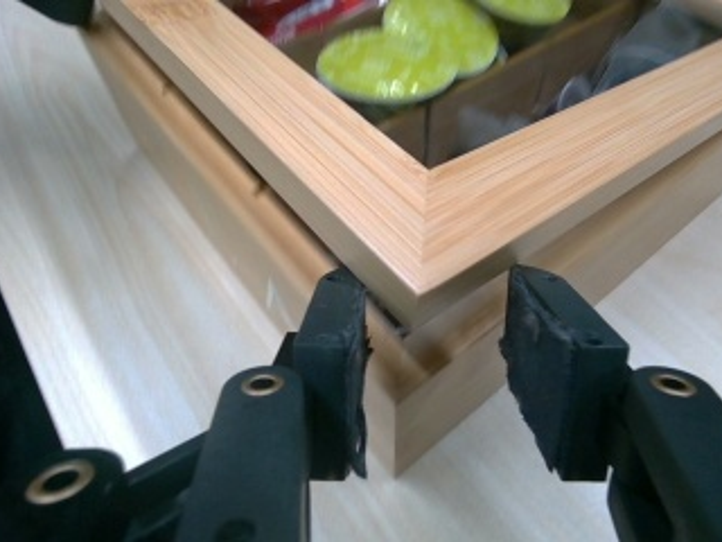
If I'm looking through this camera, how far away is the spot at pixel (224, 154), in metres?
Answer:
roughly 0.162 m
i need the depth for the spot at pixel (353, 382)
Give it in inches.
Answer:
roughly 3.0 in
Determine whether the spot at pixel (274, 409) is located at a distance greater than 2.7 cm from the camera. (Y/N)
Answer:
Y
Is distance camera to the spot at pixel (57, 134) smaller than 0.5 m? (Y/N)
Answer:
Y
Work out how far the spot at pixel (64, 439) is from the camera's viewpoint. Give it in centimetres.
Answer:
roughly 19.0 cm
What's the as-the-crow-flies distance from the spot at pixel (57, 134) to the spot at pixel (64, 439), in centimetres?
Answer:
roughly 18.9 cm
